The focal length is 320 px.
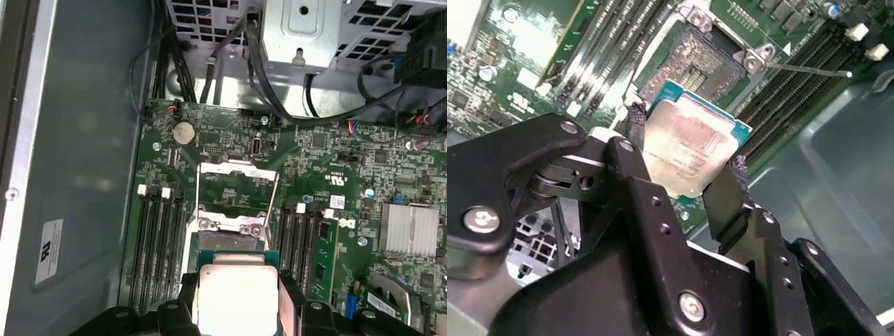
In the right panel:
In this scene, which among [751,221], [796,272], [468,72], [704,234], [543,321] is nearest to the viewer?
[543,321]

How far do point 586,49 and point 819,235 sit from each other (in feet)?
0.608

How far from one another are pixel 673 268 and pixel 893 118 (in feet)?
0.607

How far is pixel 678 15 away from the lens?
20.4cm

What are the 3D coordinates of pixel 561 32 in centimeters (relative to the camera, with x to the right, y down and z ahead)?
(-7.2, -9.0, 20.9)

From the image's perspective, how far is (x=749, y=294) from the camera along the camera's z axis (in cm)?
8.4

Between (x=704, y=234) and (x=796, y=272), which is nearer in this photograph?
(x=796, y=272)

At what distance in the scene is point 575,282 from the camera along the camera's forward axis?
2.39 inches

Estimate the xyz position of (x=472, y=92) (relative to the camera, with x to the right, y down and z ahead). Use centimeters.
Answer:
(-14.6, -5.6, 23.0)

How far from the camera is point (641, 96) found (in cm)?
22.9

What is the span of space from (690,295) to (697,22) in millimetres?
182

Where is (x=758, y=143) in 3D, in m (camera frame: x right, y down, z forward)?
(0.068, -0.019, 0.252)

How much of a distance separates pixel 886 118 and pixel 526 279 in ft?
0.830

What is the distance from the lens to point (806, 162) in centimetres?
22.9

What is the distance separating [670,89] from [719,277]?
3.25 inches

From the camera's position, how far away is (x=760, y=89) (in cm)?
23.1

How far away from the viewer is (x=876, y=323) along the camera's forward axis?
0.300ft

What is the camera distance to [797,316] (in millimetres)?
76

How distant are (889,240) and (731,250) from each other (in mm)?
88

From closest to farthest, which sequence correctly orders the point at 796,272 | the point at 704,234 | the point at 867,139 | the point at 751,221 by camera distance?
the point at 796,272 < the point at 751,221 < the point at 867,139 < the point at 704,234

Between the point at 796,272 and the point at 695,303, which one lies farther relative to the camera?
the point at 796,272

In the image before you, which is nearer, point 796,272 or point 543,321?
point 543,321

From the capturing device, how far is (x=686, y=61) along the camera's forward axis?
0.711ft
